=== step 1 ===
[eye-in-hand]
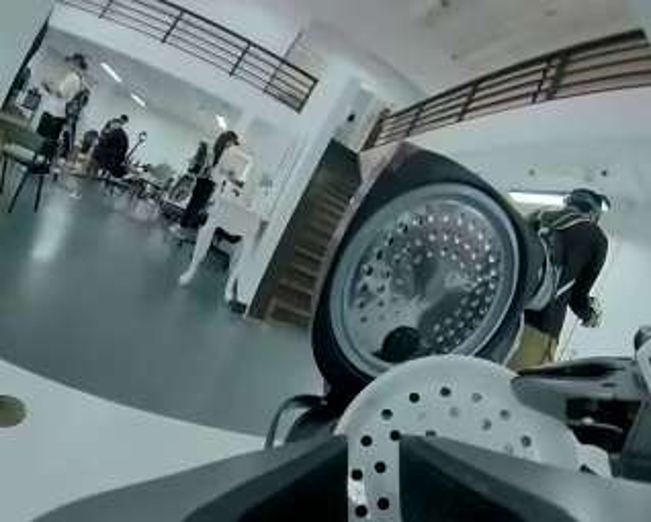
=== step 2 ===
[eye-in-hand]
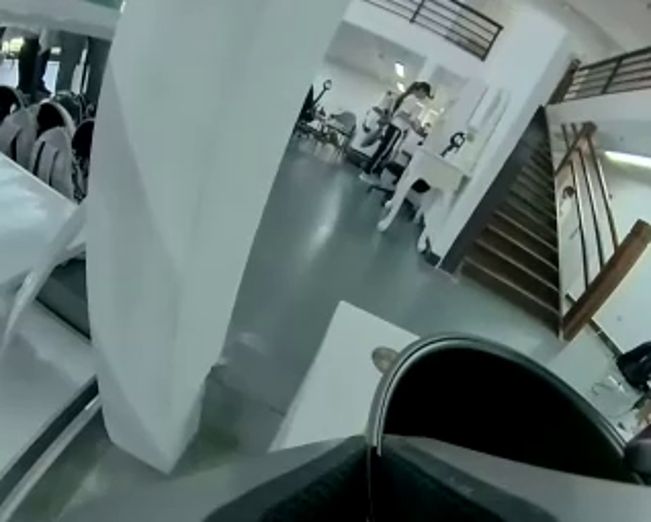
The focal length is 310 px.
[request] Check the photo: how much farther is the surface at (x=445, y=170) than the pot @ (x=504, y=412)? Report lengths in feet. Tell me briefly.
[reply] Close to 7.2 feet.
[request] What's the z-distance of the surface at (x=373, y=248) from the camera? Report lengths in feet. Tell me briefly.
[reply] Roughly 7.7 feet.
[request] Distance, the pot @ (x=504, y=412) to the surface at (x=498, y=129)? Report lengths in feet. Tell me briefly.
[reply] Estimated: 8.4 feet.
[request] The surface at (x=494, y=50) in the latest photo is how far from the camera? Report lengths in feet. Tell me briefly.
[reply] The depth is 14.3 feet.
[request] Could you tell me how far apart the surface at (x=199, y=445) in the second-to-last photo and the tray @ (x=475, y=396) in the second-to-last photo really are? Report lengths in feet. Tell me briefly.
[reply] About 1.3 feet, straight-line.
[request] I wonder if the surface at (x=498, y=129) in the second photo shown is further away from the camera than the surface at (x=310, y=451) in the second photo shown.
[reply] yes
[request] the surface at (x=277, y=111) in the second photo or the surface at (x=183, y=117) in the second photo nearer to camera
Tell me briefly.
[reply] The nearer one is the surface at (x=183, y=117) in the second photo.
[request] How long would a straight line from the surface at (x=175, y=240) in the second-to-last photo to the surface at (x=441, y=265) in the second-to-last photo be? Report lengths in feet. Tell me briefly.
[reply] My estimate is 12.2 feet.
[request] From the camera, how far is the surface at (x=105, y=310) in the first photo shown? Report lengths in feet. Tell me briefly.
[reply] The surface at (x=105, y=310) in the first photo shown sits about 5.6 feet away.
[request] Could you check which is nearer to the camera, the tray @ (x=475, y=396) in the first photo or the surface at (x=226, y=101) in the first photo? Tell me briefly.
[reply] The tray @ (x=475, y=396) in the first photo, by the look of it.
